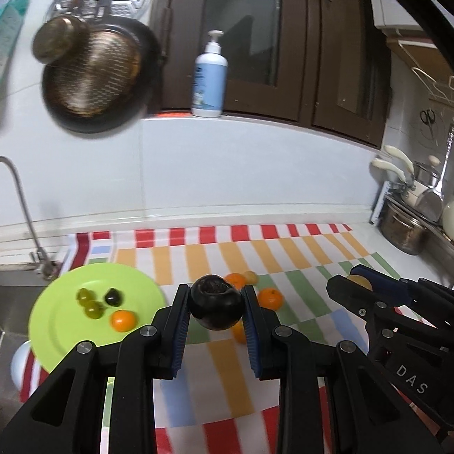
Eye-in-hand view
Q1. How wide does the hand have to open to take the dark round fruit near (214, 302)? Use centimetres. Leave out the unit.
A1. 3

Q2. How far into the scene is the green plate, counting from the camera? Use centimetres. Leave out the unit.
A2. 24

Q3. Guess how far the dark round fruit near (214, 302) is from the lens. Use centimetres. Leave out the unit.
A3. 10

